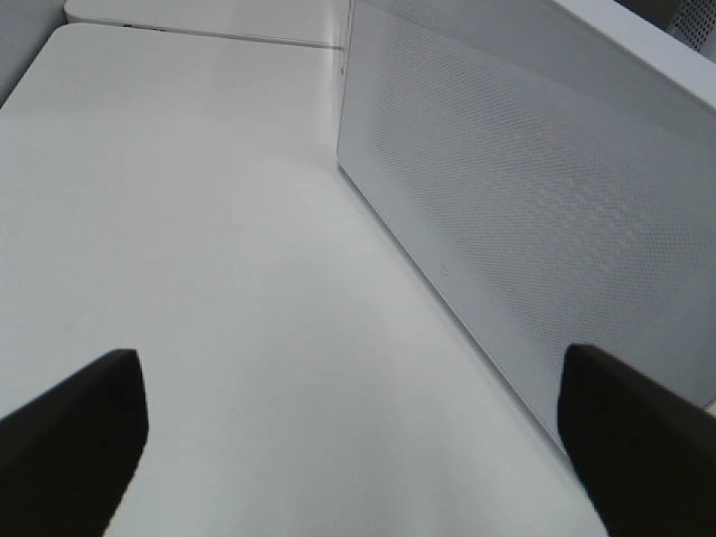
Question: I'm trying to figure out if point [228, 245] or point [349, 453] is closer to the camera. Which?
Answer: point [349, 453]

Question: What depth does the camera see point [200, 487] at (centimeters)? A rough figure will do. Number only.
Answer: 34

Question: Identify the one closer to the camera: point [163, 39] or point [517, 358].
Answer: point [517, 358]

Question: Is point [327, 514] at less than 20 centimetres from the camera?
Answer: nope

Question: Point [118, 516] — depth (centimeters)? A rough figure will do. Number only.
Answer: 33

